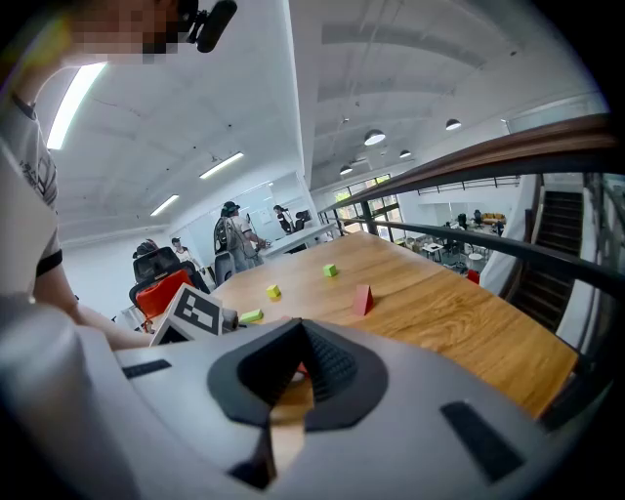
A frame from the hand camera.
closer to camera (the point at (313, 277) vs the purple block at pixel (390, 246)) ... purple block not visible
